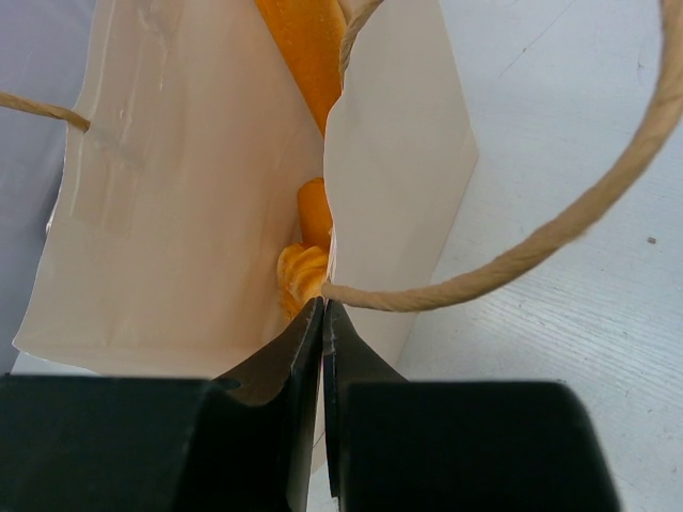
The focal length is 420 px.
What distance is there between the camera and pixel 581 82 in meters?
0.394

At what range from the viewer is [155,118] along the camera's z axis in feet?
0.792

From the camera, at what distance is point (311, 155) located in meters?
0.377

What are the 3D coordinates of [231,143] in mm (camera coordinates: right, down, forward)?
(-78, -84, 294)

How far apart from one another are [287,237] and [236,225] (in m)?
0.070

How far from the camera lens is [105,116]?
215 mm

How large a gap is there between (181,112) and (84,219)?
0.288 feet

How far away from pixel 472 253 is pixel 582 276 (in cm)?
9.7

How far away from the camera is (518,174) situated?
403mm

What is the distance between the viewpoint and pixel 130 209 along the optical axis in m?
0.238

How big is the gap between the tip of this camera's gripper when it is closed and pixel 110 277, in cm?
15.2

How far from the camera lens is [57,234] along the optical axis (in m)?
0.207

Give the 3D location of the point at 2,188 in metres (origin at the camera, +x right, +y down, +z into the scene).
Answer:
(-0.495, -0.108, 0.603)

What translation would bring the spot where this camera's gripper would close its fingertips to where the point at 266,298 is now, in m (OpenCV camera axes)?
(-0.060, 0.015, 0.220)

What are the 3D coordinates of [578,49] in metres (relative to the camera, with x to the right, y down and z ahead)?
(0.229, -0.206, 0.400)

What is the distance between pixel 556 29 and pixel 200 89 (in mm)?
359

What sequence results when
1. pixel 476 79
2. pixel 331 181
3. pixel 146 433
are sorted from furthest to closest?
1. pixel 476 79
2. pixel 331 181
3. pixel 146 433

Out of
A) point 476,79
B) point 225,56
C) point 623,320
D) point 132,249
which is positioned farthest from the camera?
point 476,79

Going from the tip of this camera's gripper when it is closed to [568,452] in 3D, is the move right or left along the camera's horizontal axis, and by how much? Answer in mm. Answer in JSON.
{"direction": "right", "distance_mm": 23}

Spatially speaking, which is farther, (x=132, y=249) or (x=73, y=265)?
(x=132, y=249)

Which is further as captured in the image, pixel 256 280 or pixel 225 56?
pixel 256 280

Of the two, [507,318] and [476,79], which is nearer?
[507,318]

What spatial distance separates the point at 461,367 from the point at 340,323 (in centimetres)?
30.8

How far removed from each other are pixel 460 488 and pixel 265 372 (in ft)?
0.195

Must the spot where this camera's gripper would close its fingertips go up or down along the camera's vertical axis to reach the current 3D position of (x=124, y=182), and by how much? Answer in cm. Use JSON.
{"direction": "up", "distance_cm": 6.1}

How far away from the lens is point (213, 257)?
30.5 centimetres

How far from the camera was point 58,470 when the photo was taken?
30 millimetres
